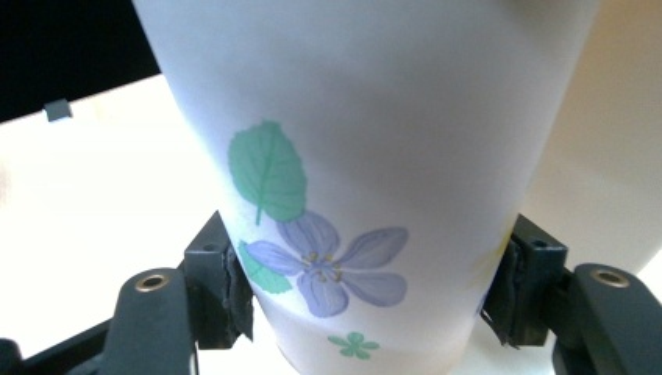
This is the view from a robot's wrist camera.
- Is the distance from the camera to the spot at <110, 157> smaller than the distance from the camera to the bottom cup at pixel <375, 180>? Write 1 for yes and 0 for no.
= 0
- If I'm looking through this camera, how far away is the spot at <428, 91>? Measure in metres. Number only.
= 0.037
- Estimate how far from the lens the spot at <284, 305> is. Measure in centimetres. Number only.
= 6.6
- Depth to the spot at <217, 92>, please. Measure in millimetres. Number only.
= 41
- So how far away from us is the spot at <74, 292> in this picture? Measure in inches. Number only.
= 7.1
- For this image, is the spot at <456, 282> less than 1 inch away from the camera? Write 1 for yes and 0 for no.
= 0
